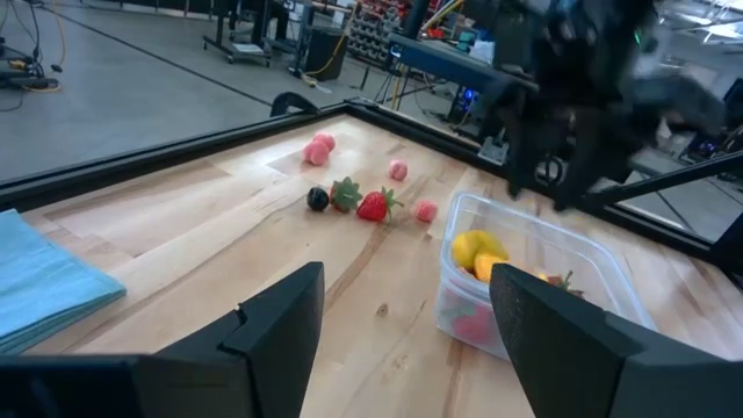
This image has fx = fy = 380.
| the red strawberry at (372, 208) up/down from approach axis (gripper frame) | down: 9.2 cm |
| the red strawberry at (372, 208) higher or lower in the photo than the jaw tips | higher |
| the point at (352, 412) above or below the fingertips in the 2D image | below |
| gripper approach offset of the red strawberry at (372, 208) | 32.7 cm |
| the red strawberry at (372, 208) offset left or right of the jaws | left: 1.5 cm |
